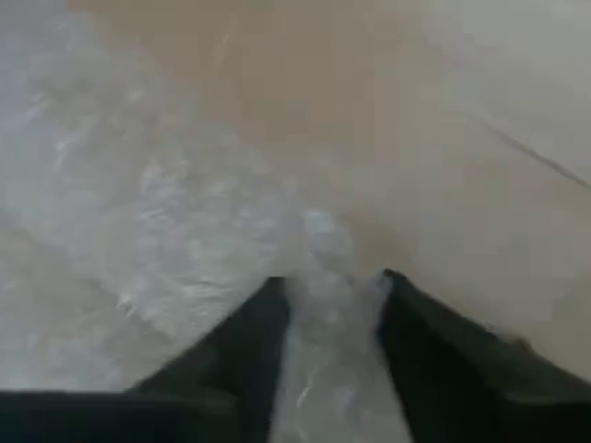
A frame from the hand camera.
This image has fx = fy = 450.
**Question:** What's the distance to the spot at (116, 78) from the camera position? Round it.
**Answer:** Approximately 0.12 m.

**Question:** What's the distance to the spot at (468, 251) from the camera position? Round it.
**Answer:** Approximately 0.10 m.

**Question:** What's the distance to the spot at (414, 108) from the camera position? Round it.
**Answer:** Approximately 0.11 m.

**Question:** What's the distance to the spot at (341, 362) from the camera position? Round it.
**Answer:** Approximately 0.11 m.

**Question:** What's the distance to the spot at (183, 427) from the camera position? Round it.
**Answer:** Approximately 0.03 m.

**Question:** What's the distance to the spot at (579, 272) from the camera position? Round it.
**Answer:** Approximately 0.10 m.

